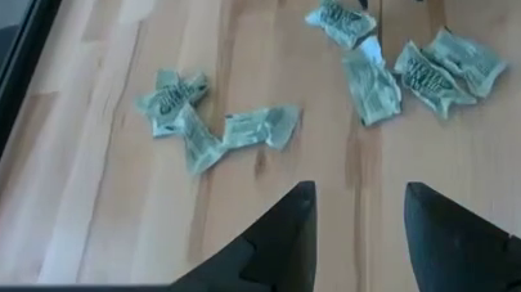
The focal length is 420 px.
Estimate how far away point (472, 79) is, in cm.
24.9
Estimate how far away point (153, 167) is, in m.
0.313
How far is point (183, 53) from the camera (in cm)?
35.2
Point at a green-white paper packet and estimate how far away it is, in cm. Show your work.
Pixel: (347, 25)
Opposite edges: (330, 37), (348, 9)
Span in pixels = sqrt((348 - 330)^2 + (37 - 9)^2) = 33 px
Real span: about 2.4 cm
Distance = focal length * real span / span in pixels = 420 * 2.4 / 33 = 30.5 cm
